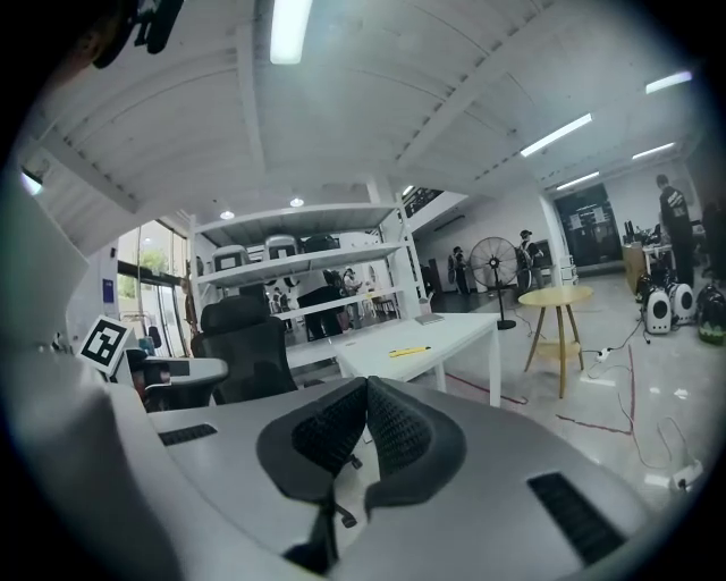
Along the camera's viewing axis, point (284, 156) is 170.1 cm out.
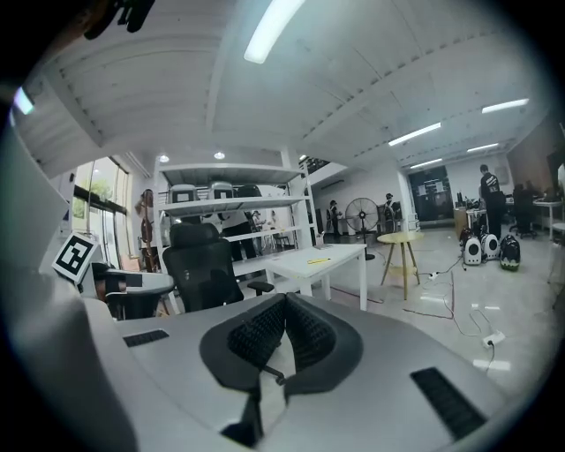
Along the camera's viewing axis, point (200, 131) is 181.5 cm out.
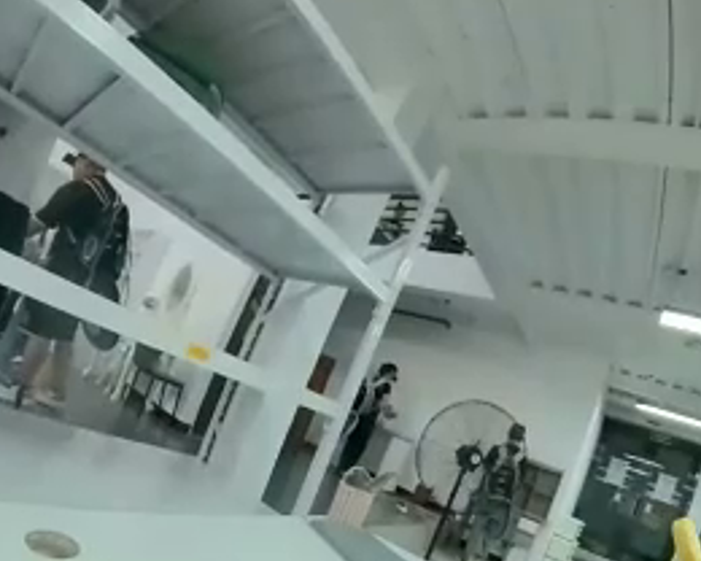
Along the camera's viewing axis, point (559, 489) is 380.7 cm out.
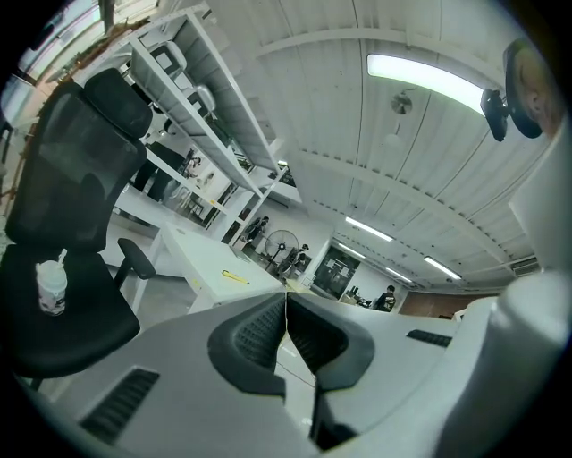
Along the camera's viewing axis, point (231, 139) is 122.9 cm out.
